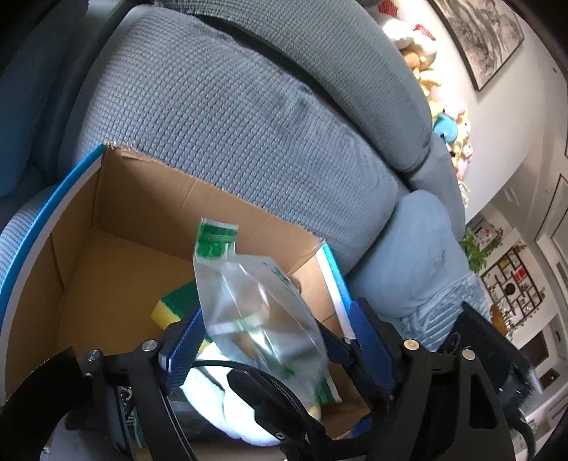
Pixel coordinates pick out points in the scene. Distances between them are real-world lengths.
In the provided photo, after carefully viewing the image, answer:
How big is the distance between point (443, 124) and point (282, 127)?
643mm

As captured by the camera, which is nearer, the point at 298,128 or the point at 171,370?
the point at 171,370

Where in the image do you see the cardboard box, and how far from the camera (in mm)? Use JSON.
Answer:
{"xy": [142, 198], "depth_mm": 202}

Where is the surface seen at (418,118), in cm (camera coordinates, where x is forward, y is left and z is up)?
(34.4, -29.0, 26.1)

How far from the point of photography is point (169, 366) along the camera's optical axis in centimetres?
6.2

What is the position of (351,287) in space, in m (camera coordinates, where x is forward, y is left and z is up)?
(0.547, -0.183, -0.118)

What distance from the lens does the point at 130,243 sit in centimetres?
23.5

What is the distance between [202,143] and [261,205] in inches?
3.89

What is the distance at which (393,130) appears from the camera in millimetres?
365

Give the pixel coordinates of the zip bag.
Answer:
(247, 305)

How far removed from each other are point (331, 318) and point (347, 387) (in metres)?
0.095

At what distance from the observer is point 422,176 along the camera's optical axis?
1.552 feet

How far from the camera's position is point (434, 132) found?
48.2 cm

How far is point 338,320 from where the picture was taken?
10.20 inches

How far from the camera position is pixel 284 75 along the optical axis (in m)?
0.232

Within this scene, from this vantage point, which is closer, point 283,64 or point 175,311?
point 175,311

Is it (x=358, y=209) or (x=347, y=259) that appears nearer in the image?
(x=358, y=209)

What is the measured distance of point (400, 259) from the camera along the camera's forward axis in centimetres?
46.0

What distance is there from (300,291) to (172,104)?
299mm
